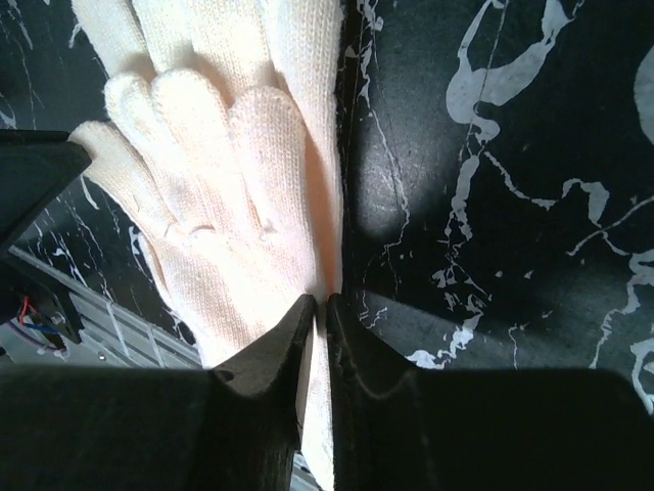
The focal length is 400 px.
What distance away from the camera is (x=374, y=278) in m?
0.150

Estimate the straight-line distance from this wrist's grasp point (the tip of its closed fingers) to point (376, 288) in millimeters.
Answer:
22

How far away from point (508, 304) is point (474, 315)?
0.013 metres

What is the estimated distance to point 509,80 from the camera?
0.314 feet

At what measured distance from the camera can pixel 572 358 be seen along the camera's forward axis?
0.402 feet

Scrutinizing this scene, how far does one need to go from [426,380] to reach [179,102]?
0.435ft

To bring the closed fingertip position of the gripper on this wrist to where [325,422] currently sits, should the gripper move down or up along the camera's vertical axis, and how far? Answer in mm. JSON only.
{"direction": "down", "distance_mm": 58}

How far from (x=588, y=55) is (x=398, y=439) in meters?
0.093

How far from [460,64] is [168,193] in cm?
12.7

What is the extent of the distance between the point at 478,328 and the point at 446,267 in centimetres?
2.5

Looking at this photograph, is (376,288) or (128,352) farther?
(128,352)

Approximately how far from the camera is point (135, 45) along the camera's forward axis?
15.1cm

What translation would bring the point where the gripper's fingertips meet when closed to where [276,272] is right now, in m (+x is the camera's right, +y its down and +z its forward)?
(-0.017, -0.011, 0.004)

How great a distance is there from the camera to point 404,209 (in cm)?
12.9

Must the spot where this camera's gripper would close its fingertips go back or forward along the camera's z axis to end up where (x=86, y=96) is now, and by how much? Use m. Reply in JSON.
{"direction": "forward", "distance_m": 0.043}

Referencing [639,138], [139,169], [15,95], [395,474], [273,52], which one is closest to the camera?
[395,474]

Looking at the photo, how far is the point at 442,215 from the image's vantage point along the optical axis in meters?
0.123

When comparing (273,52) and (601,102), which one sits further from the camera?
(273,52)

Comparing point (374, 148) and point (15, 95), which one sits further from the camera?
point (15, 95)

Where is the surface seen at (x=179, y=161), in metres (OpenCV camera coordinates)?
(-0.059, -0.035, 0.158)

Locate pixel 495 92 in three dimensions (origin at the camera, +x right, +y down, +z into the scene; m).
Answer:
(0.042, -0.039, 0.099)

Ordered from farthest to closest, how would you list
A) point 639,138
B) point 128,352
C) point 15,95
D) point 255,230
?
point 128,352, point 15,95, point 255,230, point 639,138

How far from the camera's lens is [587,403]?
0.104 ft

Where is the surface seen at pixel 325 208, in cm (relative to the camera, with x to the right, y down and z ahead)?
(-0.1, -1.4, 13.2)

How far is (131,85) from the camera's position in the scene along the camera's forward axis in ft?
0.490

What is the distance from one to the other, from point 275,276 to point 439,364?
72 millimetres

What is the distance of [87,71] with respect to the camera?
18.2 centimetres
